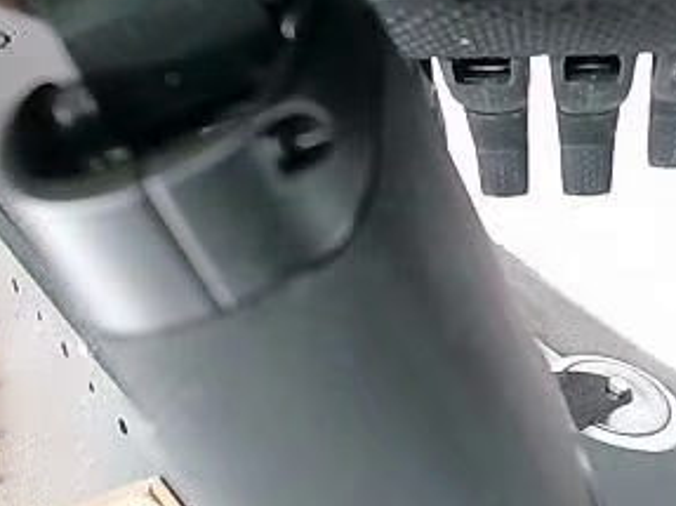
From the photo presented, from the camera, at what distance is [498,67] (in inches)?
4.57

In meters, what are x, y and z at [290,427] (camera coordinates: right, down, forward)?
(-0.004, 0.015, 0.063)

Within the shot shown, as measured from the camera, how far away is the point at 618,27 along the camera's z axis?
77mm

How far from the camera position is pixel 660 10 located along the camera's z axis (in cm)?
7.0

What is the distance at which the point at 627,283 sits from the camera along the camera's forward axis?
2.102 ft

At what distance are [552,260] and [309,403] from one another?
0.681 m

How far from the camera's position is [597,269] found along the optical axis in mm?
665

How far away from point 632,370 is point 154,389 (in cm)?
65.2

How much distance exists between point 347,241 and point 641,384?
64.4 cm

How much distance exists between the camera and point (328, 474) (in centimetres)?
6.4

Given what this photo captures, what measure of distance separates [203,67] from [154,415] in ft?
0.101

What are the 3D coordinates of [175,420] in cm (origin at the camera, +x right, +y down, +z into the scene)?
(-1.4, 1.4, 6.6)

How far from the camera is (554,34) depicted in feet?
0.265

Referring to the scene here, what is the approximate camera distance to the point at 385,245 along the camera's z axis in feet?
0.197

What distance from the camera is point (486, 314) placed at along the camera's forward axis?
0.067 meters

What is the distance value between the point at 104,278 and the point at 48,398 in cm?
63.1

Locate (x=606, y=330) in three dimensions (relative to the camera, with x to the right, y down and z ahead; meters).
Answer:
(0.266, 0.077, 0.668)

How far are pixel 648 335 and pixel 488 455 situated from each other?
633 millimetres
